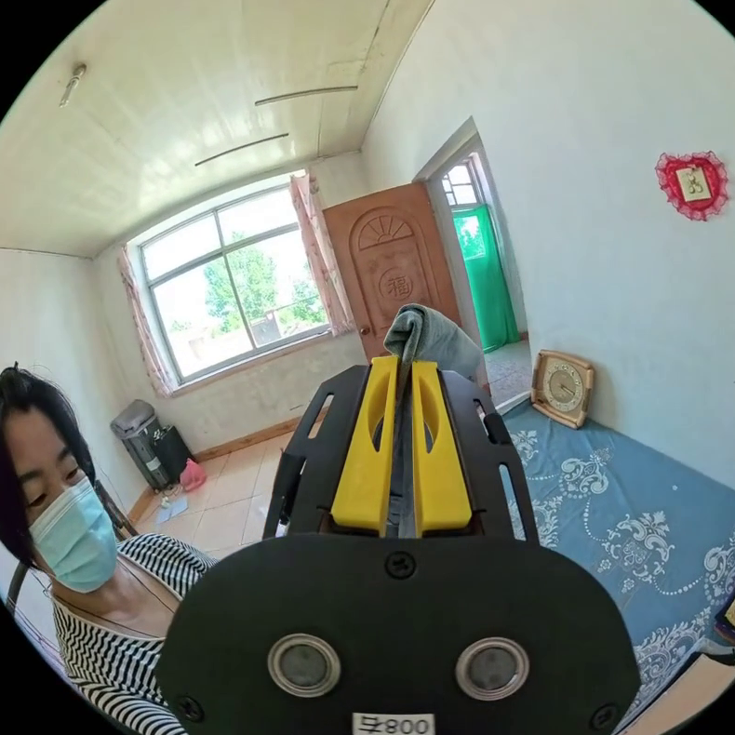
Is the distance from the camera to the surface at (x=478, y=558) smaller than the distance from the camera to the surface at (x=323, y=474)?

Yes.

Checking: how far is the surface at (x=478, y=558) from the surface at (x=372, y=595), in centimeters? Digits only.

2.3

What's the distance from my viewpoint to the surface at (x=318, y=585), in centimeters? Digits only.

4.2

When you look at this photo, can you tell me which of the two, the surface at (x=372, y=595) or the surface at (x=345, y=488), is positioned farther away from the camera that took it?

surface at (x=345, y=488)

